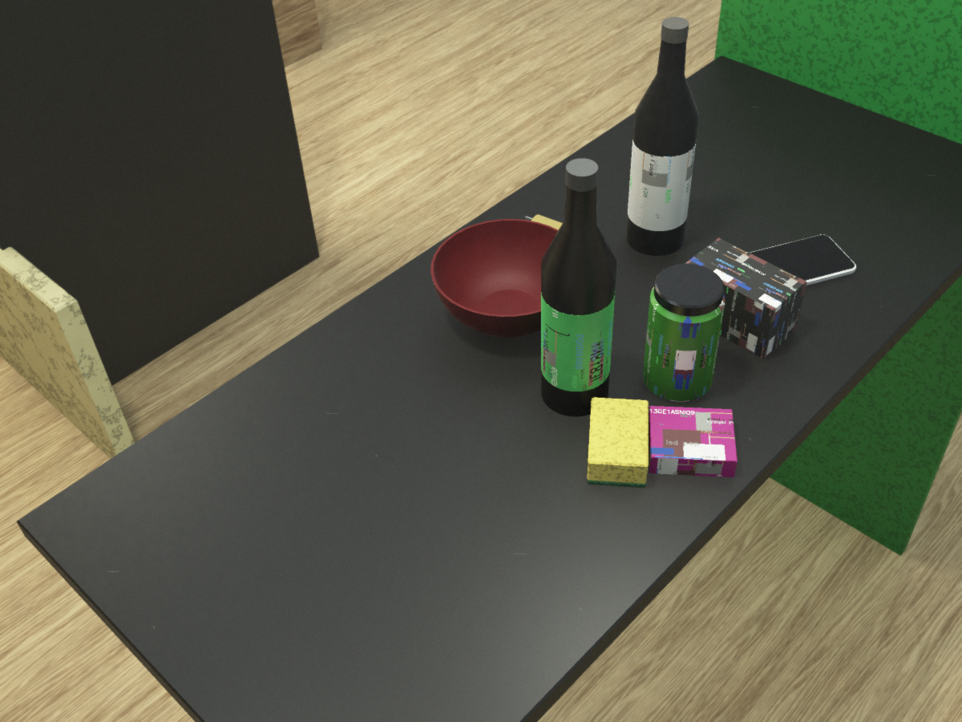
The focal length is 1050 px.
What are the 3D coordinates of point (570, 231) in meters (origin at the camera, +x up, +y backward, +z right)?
(0.125, -1.017, 0.086)

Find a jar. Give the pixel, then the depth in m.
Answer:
[683, 332], 1.094 m

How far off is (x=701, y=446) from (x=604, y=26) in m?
2.892

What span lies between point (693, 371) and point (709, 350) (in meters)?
0.029

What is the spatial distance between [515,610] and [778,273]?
1.651 ft

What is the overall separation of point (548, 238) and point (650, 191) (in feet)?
0.451

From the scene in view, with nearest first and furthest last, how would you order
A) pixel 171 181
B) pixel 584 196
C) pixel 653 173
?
pixel 584 196 < pixel 653 173 < pixel 171 181

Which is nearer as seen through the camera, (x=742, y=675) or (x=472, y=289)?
(x=472, y=289)

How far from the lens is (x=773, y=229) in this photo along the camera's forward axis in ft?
4.560

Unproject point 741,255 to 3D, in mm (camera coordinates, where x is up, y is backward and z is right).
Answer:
(124, -1232, 305)

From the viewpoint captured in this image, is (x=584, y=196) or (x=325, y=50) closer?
(x=584, y=196)

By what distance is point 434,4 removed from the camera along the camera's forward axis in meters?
3.856

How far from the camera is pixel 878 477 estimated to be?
78.37 inches

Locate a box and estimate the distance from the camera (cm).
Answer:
[753, 297], 117.8 cm

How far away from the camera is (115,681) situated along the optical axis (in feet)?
6.343

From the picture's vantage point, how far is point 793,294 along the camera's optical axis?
1.182 meters

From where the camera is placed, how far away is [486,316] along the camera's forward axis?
1.182 meters

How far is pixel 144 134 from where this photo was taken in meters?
2.228

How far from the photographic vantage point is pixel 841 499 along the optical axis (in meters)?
2.095
